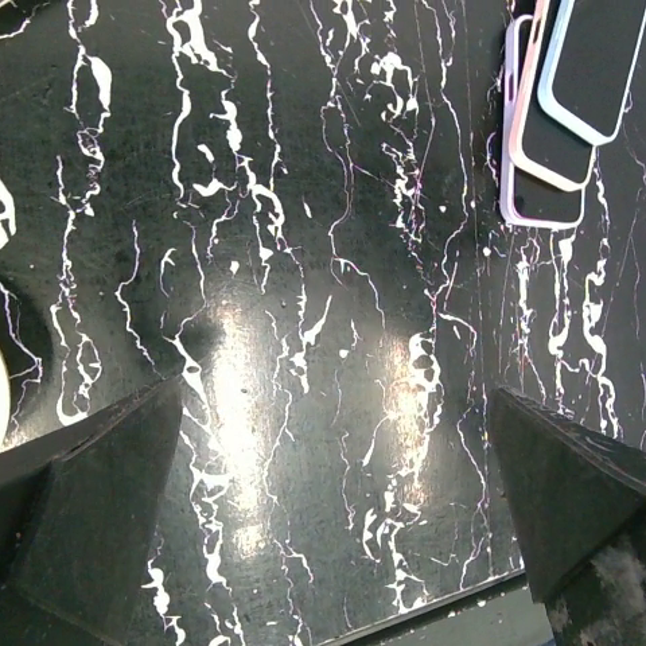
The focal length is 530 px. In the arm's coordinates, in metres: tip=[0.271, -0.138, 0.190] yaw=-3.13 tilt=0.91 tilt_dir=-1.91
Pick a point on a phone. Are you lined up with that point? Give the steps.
Phone: pixel (594, 43)
Where the gripper would land if lowered vertically: (214, 350)
Offset right in the image ~ 0.260 m
Offset up in the image ~ 0.221 m
Image right, in the arm's axes = (cos(yaw), sin(yaw)) = (cos(-3.13), sin(-3.13)) = (-1.000, -0.012)
Image up, in the arm's axes = (-sin(yaw), cos(yaw)) = (0.012, -1.000)
Move = offset right * image right + offset up * image up = 0.260 * (-1.000, -0.012) + 0.221 * (0.012, -1.000) = (-0.257, -0.224) m
Goal = tip + move = (0.271, -0.138) + (-0.257, -0.224) = (0.014, -0.362) m
Distance to move = sqrt((-0.257)**2 + (-0.224)**2) = 0.341 m
Lined up (within 0.02 m)? 0.341 >= 0.02, so no
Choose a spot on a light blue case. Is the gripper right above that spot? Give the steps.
Light blue case: pixel (555, 111)
Where the gripper would land if lowered vertically: (214, 350)
Offset right in the image ~ 0.225 m
Offset up in the image ~ 0.167 m
Image right, in the arm's axes = (cos(yaw), sin(yaw)) = (cos(-3.13), sin(-3.13)) = (-1.000, -0.012)
Image up, in the arm's axes = (-sin(yaw), cos(yaw)) = (0.012, -1.000)
Move = offset right * image right + offset up * image up = 0.225 * (-1.000, -0.012) + 0.167 * (0.012, -1.000) = (-0.223, -0.170) m
Goal = tip + move = (0.271, -0.138) + (-0.223, -0.170) = (0.048, -0.308) m
Distance to move = sqrt((-0.223)**2 + (-0.170)**2) = 0.280 m
Lined up (within 0.02 m)? 0.280 >= 0.02, so no
